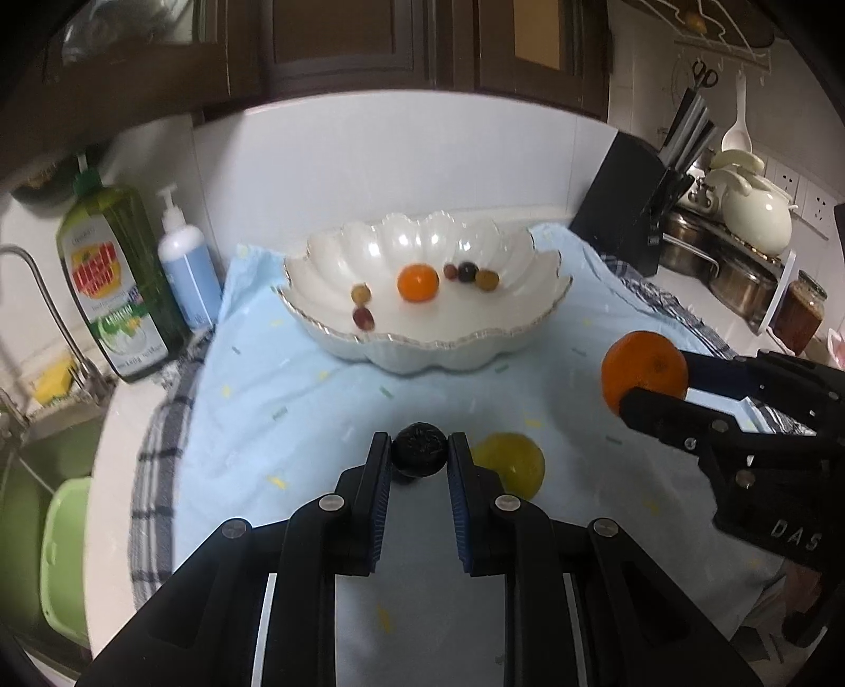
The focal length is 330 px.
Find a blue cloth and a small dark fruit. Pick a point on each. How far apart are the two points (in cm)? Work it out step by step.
Blue cloth: at (295, 391), depth ≈ 25.9 cm
Small dark fruit: at (419, 451), depth ≈ 11.5 cm
Offset across the image ≈ 10.4 cm
Depth offset = 25.9 − 11.5 = 14.4 cm
Total distance = √(offset across the image² + depth offset²) = √(10.4² + 14.4²) = 17.8 cm
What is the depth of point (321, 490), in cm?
19.6
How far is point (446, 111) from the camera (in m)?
0.344
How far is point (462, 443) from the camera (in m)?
0.114
